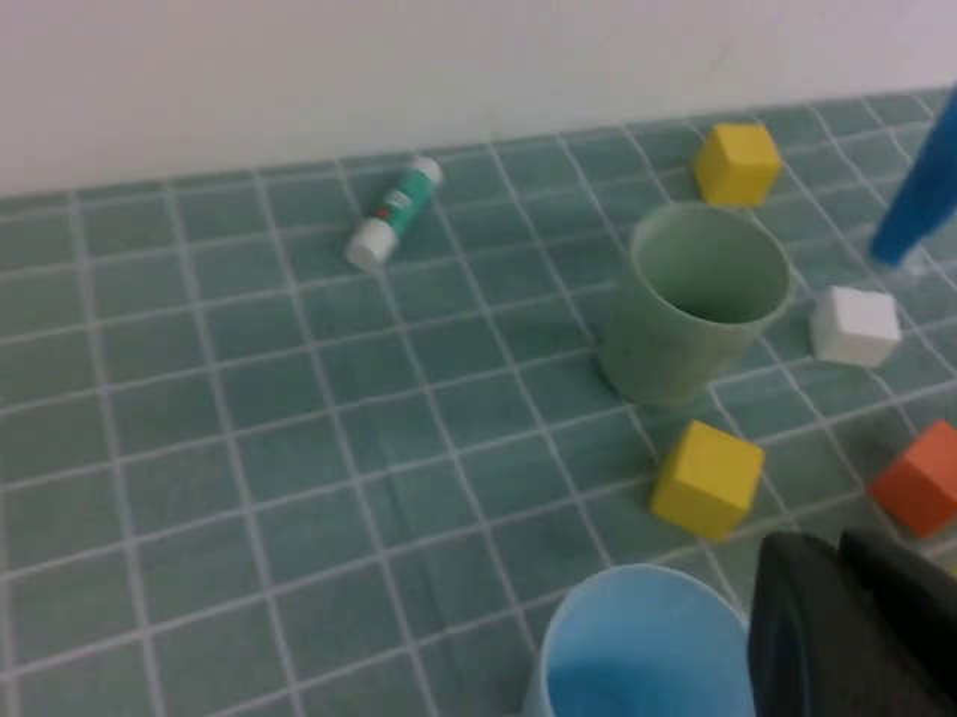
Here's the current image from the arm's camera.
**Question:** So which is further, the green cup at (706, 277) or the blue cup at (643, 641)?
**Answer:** the green cup

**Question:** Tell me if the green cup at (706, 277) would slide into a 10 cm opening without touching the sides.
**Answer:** yes

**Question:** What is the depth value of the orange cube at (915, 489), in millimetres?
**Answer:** approx. 430 mm

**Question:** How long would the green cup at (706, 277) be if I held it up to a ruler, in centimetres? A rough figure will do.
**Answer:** approx. 10 cm

